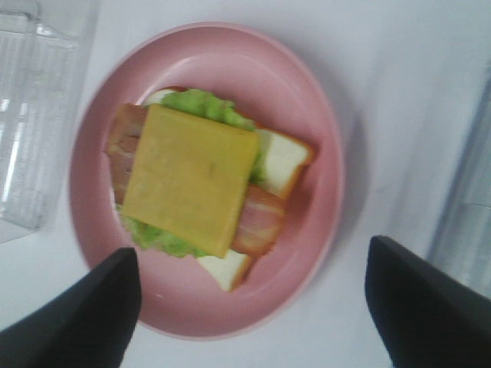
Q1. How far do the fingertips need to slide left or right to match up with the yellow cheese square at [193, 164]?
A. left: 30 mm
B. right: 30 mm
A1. A

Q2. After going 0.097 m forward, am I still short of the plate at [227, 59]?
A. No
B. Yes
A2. B

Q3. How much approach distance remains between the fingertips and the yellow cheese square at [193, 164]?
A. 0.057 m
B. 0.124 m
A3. B

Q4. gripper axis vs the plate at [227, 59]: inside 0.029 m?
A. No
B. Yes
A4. A

